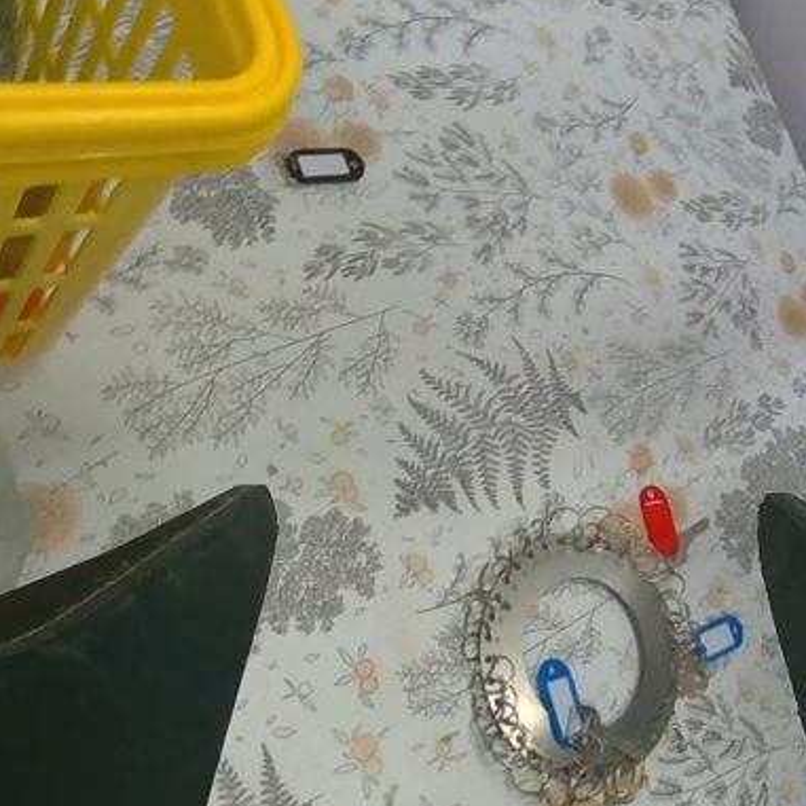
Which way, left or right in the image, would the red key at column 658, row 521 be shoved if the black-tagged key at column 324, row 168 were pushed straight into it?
right
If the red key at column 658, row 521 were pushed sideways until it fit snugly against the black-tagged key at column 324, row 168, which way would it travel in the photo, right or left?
left
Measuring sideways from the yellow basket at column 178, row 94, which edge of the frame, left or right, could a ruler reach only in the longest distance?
right
